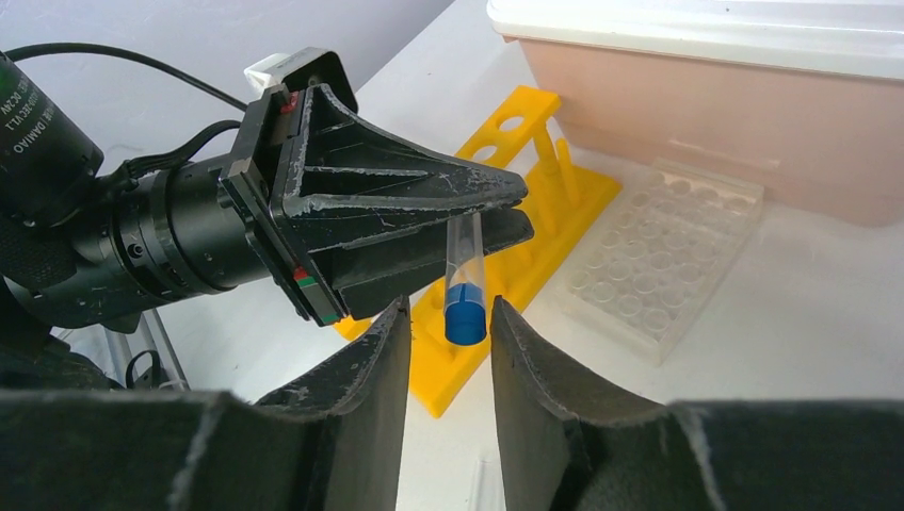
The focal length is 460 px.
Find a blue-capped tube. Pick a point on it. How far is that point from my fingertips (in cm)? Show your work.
Where the fingertips would meet: at (451, 307), depth ≈ 14.9 cm
Blue-capped tube: at (466, 287), depth ≈ 14.0 cm
Ahead = object depth - fingertip depth = 14.0 - 14.9 = -0.9 cm
Right of the fingertips ≈ 0.5 cm
Down from the fingertips ≈ -0.7 cm
Distance = sqrt(ahead^2 + right^2 + down^2) = sqrt((-0.9)^2 + 0.5^2 + (-0.7)^2) = 1.2 cm
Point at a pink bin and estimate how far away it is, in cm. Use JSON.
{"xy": [748, 89], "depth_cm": 24.6}
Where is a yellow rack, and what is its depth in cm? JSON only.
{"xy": [572, 192], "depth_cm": 36.3}
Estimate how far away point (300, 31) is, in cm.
61.8
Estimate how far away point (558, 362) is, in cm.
9.2
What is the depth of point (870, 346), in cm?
25.2
